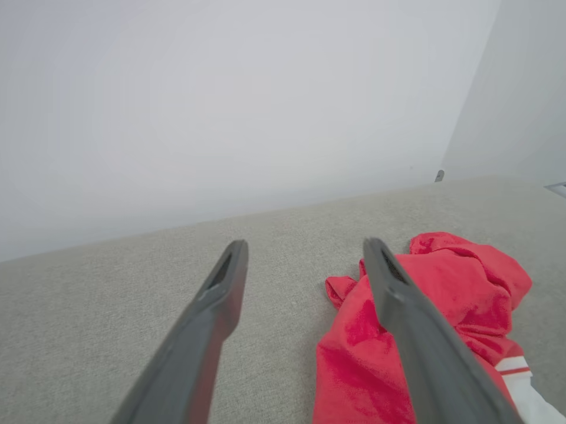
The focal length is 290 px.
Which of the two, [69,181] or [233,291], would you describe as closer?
[233,291]

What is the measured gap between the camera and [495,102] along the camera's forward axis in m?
0.753

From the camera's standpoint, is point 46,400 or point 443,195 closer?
point 46,400

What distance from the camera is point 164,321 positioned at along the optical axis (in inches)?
11.76

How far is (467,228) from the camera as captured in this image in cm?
40.6

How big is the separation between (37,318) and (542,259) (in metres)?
0.602

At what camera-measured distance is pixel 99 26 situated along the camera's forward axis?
36.3cm

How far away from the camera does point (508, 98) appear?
2.515 ft

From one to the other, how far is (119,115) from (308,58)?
308mm

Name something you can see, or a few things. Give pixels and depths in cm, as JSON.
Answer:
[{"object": "garment", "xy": [463, 294], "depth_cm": 23.7}]

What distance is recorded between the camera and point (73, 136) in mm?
425

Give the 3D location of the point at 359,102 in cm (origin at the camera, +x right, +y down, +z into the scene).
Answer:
(15.6, -22.5, 57.4)

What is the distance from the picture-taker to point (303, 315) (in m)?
0.298

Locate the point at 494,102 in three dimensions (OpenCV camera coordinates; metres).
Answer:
(0.597, -0.311, 0.753)

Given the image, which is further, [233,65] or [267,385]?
[233,65]

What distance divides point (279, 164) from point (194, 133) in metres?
0.172

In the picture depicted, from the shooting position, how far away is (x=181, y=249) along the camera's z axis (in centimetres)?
38.6

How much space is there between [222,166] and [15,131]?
0.936 ft
